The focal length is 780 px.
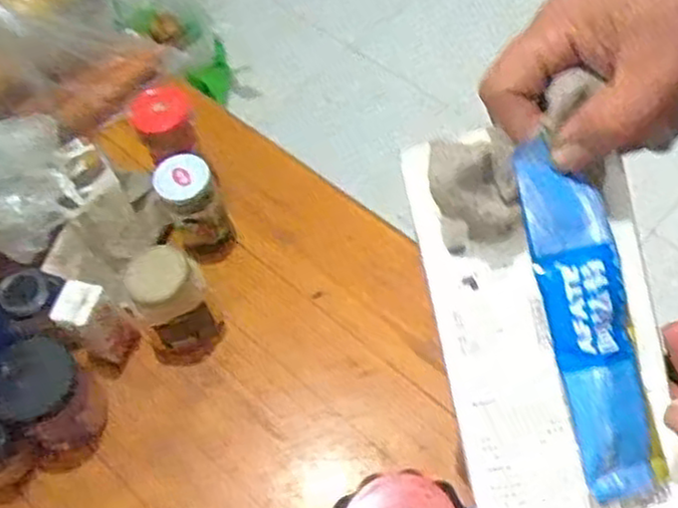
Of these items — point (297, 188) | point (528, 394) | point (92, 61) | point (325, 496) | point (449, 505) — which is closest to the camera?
point (528, 394)

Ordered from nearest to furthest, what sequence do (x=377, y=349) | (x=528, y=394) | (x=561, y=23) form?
(x=561, y=23) → (x=528, y=394) → (x=377, y=349)

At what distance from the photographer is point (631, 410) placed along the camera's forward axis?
35.0 centimetres

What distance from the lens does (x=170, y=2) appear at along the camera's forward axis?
2.048 m

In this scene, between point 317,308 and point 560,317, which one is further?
point 317,308

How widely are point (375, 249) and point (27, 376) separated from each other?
0.409 metres

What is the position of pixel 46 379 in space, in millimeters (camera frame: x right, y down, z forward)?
(-313, 135, 838)

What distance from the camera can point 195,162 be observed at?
2.848ft

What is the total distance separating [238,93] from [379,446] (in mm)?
1371

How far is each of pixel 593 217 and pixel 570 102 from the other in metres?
0.052

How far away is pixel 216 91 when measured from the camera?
1958 millimetres

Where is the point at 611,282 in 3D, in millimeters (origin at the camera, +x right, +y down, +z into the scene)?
(121, 13, 344)

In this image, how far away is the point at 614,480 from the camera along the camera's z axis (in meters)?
0.346

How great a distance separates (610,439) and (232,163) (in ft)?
2.188

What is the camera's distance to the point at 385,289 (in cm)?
89.4

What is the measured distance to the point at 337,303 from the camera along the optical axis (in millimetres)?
885

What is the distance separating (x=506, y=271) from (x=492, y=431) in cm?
8.1

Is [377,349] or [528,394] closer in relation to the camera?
[528,394]

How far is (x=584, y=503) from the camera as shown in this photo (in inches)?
14.77

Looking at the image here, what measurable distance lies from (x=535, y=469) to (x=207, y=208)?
1.911 ft

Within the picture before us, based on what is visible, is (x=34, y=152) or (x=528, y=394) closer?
(x=528, y=394)

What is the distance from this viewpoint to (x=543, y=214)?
1.154 feet

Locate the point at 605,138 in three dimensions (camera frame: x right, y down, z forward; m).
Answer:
(0.116, -0.051, 0.337)
